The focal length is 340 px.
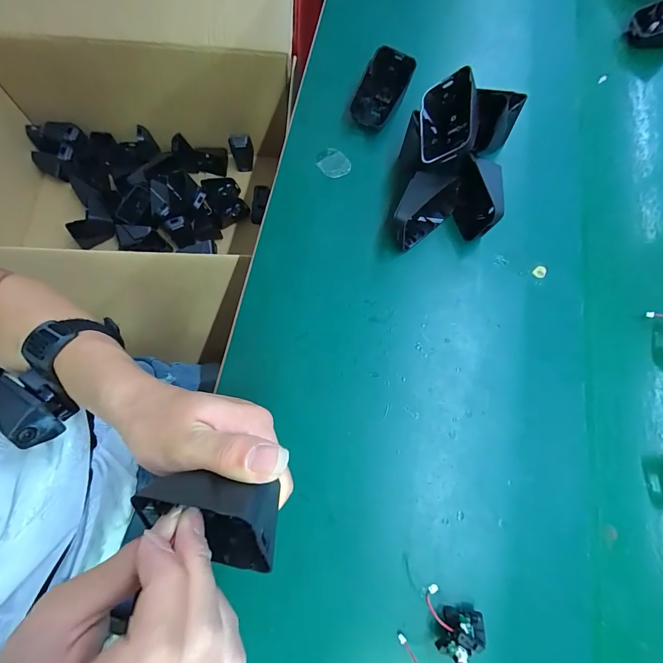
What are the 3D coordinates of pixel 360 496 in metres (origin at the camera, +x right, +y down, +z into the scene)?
(0.022, 0.124, 0.259)

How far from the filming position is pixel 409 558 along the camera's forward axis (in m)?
0.247

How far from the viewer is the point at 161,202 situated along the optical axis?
62.4 centimetres

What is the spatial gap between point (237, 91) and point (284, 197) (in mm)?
388

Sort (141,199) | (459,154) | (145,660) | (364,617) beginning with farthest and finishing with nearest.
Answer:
1. (141,199)
2. (459,154)
3. (364,617)
4. (145,660)

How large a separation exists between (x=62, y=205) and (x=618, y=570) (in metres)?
0.982

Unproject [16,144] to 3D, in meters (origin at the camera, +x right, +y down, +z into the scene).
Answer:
(-0.588, -0.348, 0.641)

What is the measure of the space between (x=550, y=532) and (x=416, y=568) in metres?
0.103

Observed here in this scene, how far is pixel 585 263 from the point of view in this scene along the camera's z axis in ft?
1.067

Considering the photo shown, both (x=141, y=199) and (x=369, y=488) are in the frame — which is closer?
(x=369, y=488)

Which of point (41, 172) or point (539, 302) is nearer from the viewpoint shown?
point (539, 302)

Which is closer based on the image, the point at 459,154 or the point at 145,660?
the point at 145,660

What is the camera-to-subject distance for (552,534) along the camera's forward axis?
25.3cm

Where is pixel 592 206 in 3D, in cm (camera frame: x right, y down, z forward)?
(25.8, -12.4, 34.6)

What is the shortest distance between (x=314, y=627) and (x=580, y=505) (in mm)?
216

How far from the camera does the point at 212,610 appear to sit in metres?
0.137

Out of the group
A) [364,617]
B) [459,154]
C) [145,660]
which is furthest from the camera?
[459,154]

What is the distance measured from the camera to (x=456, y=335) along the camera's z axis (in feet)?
0.970

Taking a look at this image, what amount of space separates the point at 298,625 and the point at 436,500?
129mm

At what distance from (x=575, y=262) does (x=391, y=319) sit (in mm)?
184

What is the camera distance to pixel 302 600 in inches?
9.42

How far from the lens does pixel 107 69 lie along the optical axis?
1.879 ft

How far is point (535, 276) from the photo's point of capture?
316 mm
